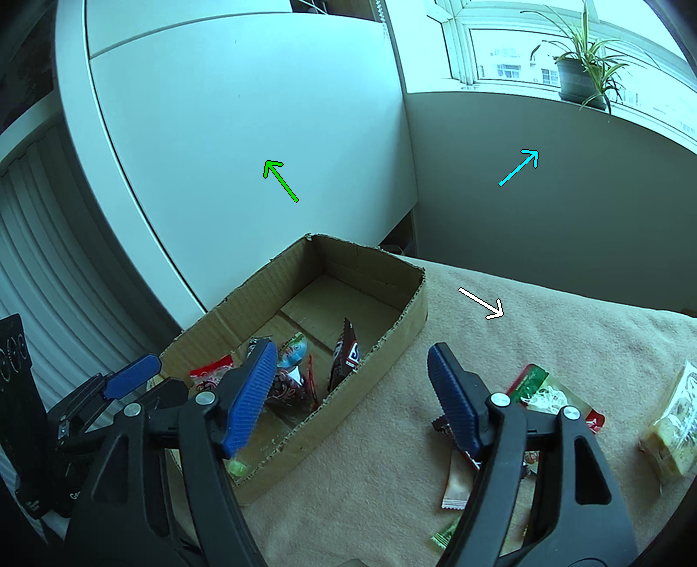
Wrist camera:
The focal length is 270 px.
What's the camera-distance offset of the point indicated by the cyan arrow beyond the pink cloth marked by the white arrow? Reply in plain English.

In this image, the point indicated by the cyan arrow is behind the pink cloth marked by the white arrow by roughly 0.209 m.

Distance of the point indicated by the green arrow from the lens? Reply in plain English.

The estimated depth of the point indicated by the green arrow from the camera is 0.337 m.

